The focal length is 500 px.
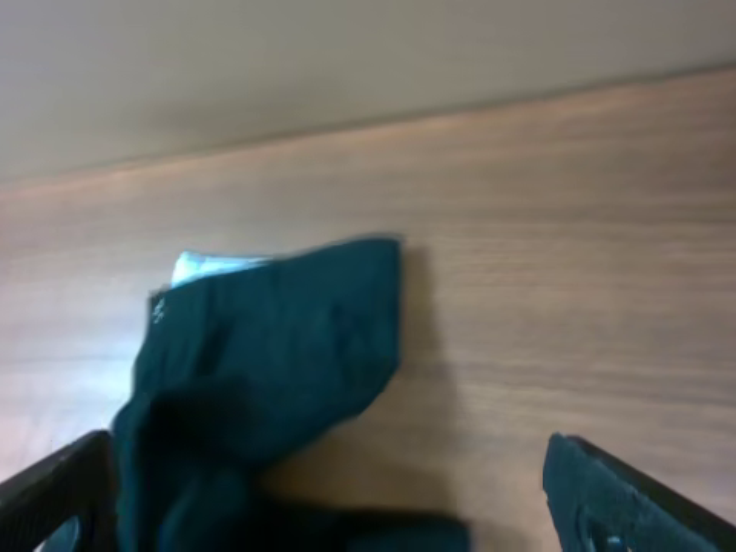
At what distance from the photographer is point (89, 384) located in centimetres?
45.6

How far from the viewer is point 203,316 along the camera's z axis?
0.418m

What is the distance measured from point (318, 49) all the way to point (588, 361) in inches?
11.55

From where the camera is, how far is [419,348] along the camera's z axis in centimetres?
37.0

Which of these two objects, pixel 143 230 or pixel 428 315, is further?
pixel 143 230

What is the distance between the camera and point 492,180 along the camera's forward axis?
40.4 centimetres

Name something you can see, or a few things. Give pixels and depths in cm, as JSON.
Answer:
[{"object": "shorts", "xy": [256, 385], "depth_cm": 38.0}]

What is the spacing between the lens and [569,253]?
0.362 meters

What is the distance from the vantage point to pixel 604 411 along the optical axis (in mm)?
318

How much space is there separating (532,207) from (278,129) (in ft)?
0.817

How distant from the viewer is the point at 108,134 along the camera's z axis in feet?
1.624

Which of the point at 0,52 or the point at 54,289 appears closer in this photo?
the point at 0,52

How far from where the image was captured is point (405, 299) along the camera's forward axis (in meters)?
0.388

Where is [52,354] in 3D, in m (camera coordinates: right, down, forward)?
(-0.320, 0.080, 0.486)

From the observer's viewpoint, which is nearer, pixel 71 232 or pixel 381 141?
pixel 381 141

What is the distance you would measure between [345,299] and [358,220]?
80 mm

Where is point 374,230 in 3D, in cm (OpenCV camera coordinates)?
(0.5, -3.8, 42.1)

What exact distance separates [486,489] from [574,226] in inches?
7.64
